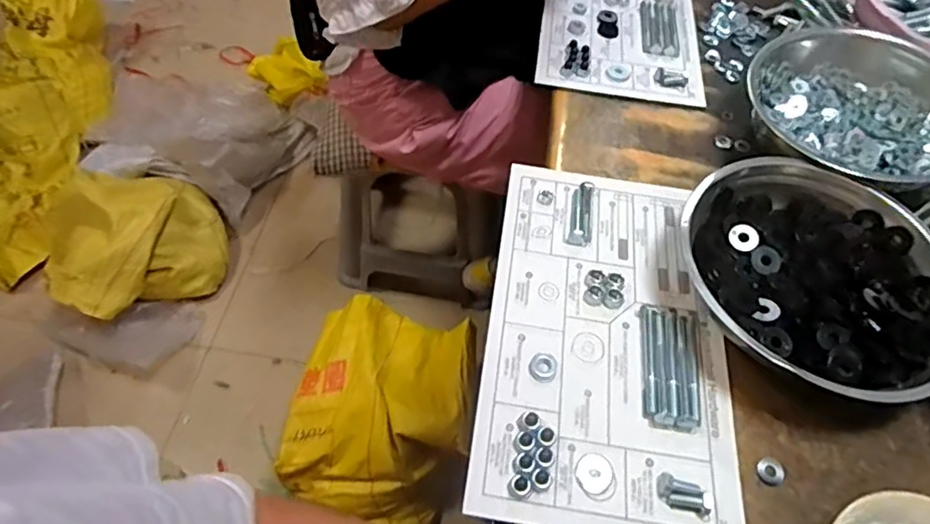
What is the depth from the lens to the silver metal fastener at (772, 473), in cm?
48.7
